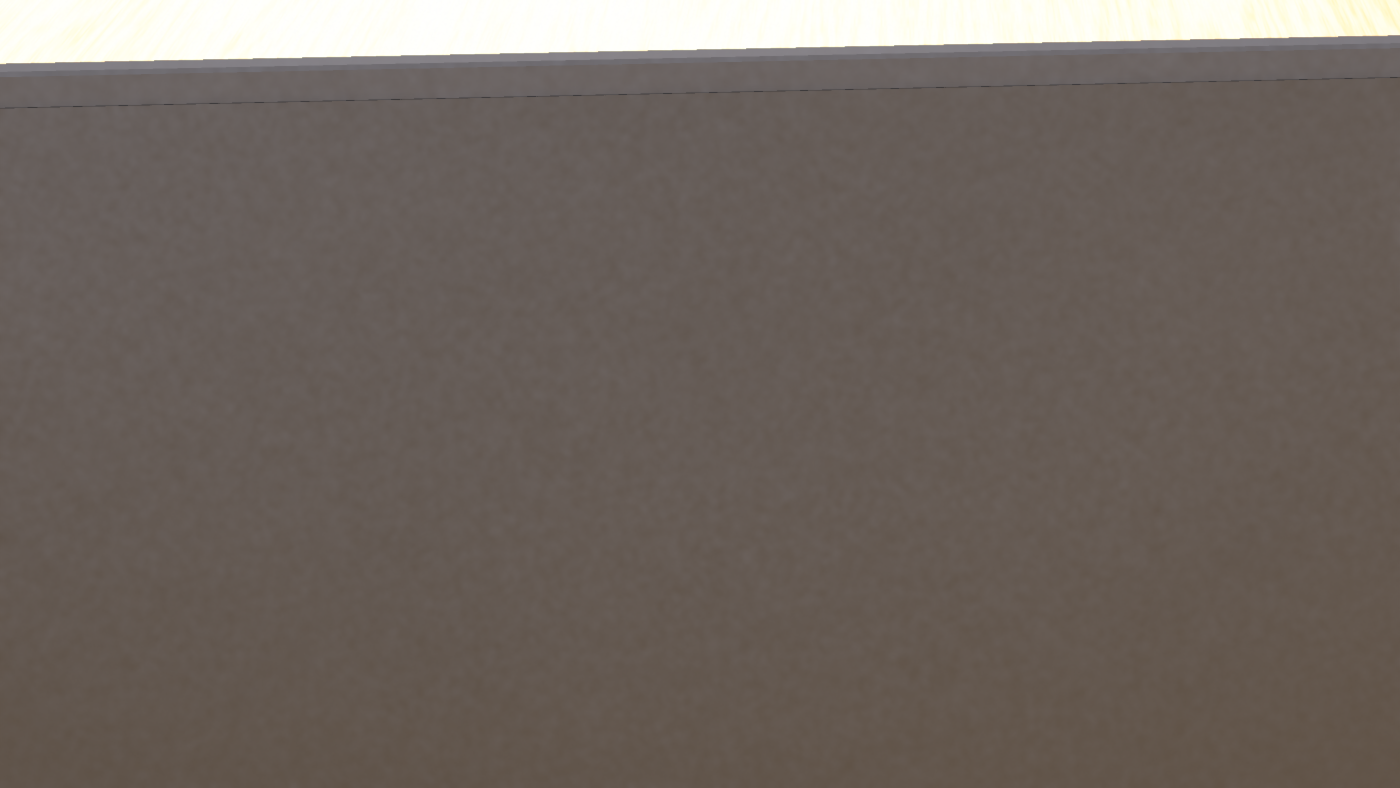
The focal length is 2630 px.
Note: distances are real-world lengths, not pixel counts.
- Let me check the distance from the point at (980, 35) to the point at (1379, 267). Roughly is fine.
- 1.4 m
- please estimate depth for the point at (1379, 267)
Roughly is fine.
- 0.7 m
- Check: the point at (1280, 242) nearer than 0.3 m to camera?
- No
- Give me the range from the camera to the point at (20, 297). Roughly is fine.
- 0.7 m
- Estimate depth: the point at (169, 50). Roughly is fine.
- 2.0 m
